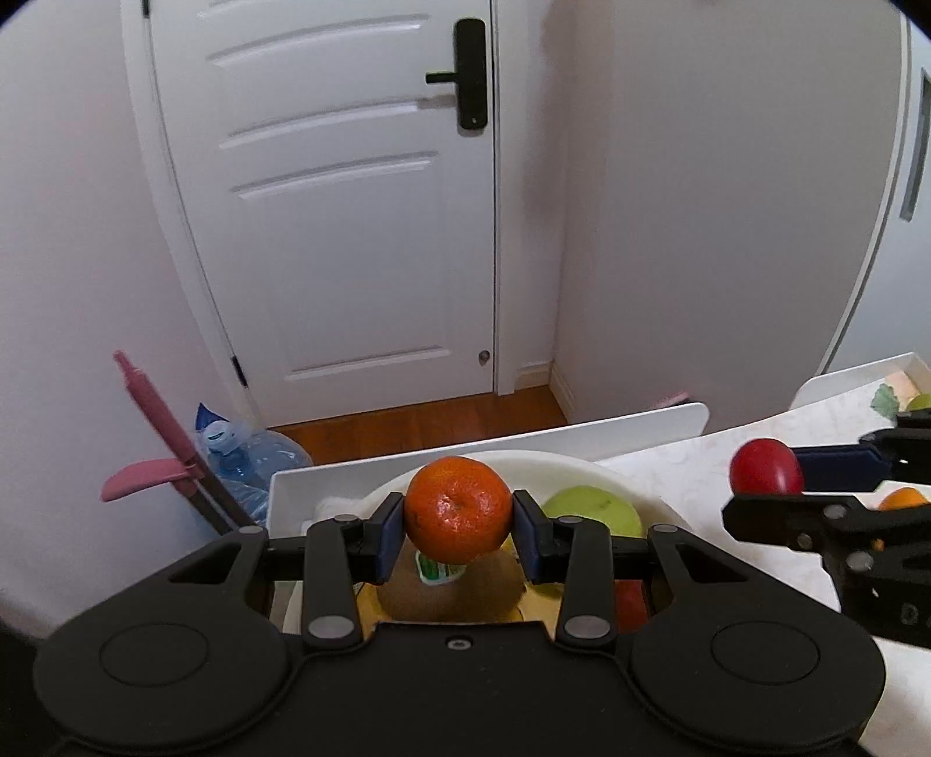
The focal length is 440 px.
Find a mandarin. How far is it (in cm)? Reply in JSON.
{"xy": [458, 508], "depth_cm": 12.8}
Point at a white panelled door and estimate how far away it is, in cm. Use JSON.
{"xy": [349, 222], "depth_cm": 94.3}
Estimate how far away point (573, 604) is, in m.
0.067
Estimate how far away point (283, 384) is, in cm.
122.4
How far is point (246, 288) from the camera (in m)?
0.993
